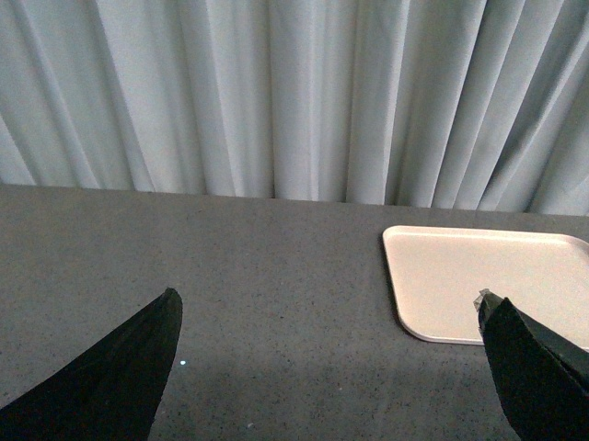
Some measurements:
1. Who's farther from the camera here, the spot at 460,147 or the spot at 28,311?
The spot at 460,147
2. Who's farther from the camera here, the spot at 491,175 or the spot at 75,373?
The spot at 491,175
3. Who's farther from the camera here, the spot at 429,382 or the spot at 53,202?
The spot at 53,202
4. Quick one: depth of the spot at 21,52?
~57.4 centimetres
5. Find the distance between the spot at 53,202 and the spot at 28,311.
~32.1 centimetres
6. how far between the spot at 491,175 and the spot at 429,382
~41.9 centimetres
